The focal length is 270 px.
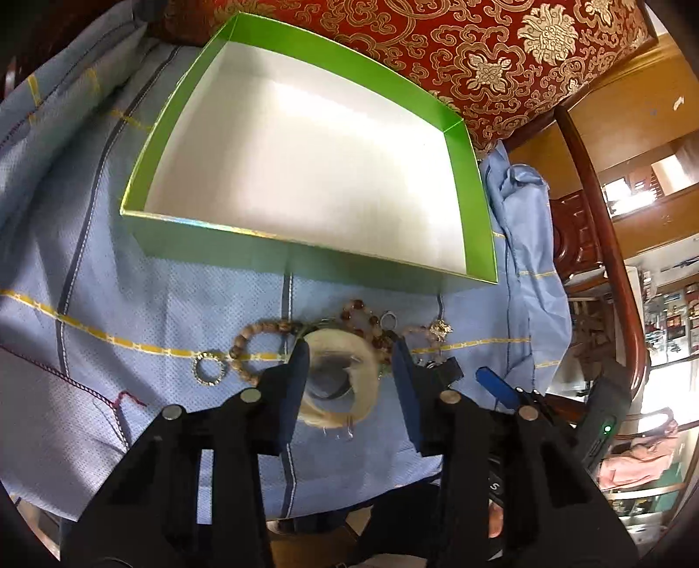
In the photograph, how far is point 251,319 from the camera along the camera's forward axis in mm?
173

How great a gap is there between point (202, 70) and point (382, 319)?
252 millimetres

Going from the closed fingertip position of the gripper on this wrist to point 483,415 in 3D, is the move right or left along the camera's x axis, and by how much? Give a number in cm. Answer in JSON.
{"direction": "right", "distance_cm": 3.9}

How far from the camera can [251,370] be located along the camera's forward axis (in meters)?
0.164

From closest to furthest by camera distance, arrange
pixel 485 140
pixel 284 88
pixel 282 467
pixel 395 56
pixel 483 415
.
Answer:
1. pixel 483 415
2. pixel 282 467
3. pixel 395 56
4. pixel 284 88
5. pixel 485 140

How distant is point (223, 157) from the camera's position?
0.584 feet

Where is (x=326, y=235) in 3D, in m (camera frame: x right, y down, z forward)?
(-0.019, -0.034, 0.214)

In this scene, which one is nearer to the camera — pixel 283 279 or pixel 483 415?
pixel 483 415

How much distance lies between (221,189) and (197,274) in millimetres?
65

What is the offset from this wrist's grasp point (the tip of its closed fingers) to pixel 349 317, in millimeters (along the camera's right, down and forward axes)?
(1, -3, 83)

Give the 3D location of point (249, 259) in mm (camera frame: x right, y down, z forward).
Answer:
(-59, -11, 152)

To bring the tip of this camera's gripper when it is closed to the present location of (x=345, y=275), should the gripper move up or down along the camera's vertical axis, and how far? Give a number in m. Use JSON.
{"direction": "up", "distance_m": 0.037}

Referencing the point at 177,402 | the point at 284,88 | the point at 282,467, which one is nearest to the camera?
the point at 177,402

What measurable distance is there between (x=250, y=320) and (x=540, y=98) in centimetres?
37.4

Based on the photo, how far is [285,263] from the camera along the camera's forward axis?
0.161m

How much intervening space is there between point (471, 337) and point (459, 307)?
41 millimetres

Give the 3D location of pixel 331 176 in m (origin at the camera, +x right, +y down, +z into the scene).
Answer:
(-0.016, -0.091, 0.229)

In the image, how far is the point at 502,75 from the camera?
7.14 inches

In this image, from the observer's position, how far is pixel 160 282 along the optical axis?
142 millimetres

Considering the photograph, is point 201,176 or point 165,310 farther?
point 201,176

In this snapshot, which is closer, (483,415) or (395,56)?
(483,415)

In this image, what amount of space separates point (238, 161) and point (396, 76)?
17.4cm

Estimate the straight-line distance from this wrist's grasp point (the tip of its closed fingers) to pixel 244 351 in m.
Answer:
0.079

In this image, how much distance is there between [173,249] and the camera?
0.422 ft

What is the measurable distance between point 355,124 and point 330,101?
0.126 feet

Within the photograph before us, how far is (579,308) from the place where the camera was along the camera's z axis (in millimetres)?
1287

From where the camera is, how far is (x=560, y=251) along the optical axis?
325mm
